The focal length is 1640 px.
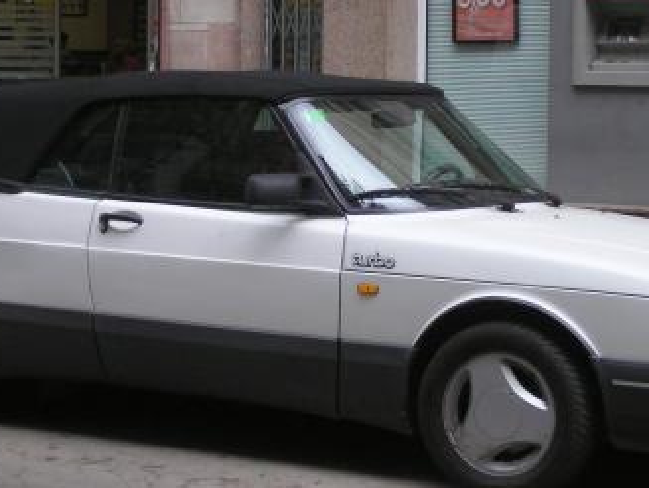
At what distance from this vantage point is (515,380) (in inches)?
241

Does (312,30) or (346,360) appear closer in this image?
(346,360)

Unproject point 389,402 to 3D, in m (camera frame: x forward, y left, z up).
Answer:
(6.37, -0.25, -0.61)

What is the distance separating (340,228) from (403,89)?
1181mm

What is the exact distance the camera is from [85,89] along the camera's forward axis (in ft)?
24.0

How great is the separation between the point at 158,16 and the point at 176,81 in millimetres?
8610

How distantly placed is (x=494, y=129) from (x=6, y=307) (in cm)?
807

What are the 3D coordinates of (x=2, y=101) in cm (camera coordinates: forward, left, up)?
(752, 148, 65)

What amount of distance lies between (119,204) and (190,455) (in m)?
1.11

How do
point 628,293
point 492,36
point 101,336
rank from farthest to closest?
point 492,36
point 101,336
point 628,293

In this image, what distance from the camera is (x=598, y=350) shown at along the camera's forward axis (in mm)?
5946

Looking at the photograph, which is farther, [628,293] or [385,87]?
[385,87]

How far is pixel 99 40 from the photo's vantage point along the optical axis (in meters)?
16.5

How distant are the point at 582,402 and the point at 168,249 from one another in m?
1.86

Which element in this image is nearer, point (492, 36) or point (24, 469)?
point (24, 469)

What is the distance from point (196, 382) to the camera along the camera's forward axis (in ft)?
22.3

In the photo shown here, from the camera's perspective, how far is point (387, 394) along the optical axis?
6363 millimetres

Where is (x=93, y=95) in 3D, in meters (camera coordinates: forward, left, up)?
(7.27, 1.03, 0.66)

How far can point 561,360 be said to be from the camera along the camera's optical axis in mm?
5987

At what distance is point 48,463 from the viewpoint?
269 inches

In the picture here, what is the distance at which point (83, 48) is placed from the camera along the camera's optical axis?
16.7 m

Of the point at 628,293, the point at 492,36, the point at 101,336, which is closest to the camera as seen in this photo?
the point at 628,293

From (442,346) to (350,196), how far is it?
735mm
